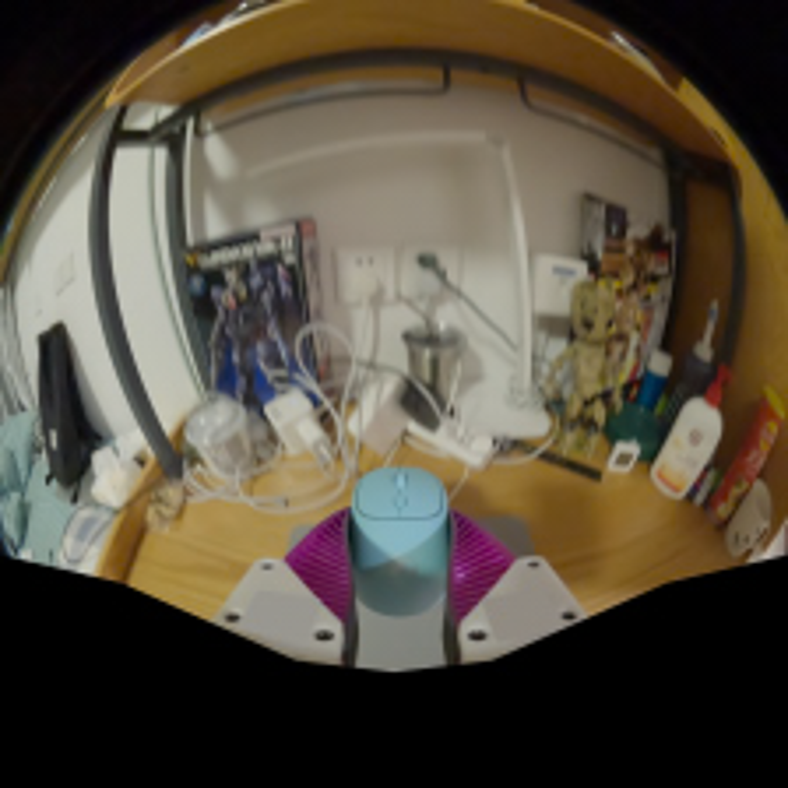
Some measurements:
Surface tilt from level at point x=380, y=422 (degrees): 89
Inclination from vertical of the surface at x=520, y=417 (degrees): 84
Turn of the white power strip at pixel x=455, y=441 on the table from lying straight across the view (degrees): 41
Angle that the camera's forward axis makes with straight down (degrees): 57
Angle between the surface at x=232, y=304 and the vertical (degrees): 0
